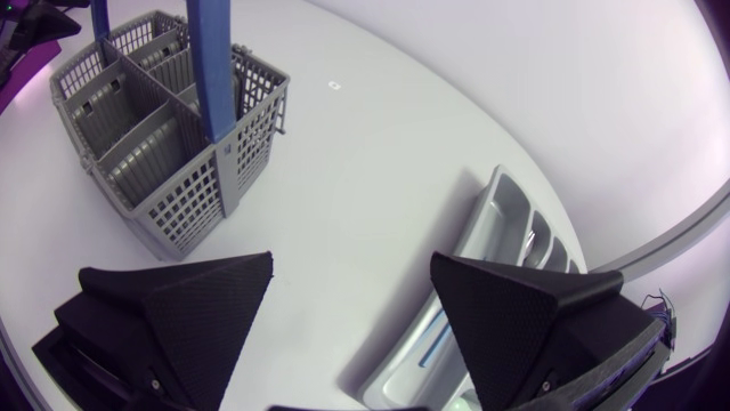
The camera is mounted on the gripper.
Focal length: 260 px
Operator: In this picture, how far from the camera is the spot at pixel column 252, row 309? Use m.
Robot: 0.081
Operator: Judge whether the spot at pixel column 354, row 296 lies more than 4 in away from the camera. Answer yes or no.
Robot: Yes
